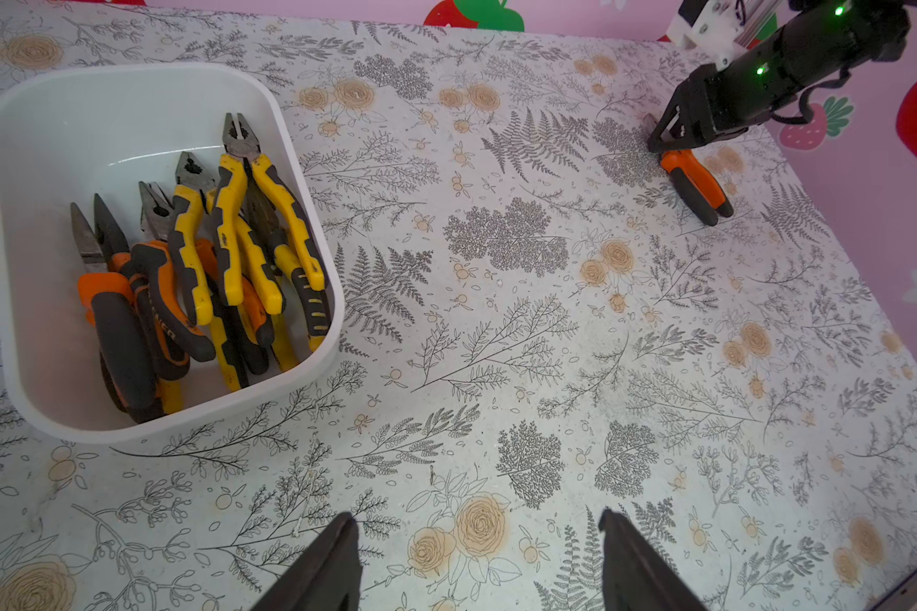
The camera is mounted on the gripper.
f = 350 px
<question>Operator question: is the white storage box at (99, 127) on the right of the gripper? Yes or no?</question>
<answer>no</answer>
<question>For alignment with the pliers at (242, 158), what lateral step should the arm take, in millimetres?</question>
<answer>189 mm to the left</answer>
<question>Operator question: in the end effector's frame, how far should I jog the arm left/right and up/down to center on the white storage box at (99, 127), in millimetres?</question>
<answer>277 mm to the left / 94 mm up</answer>
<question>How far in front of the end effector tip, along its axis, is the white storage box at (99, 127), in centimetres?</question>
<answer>22.0 cm</answer>
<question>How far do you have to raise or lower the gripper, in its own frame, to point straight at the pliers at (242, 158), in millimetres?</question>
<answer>74 mm up</answer>
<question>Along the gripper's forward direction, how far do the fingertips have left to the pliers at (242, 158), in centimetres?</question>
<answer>23.2 cm</answer>
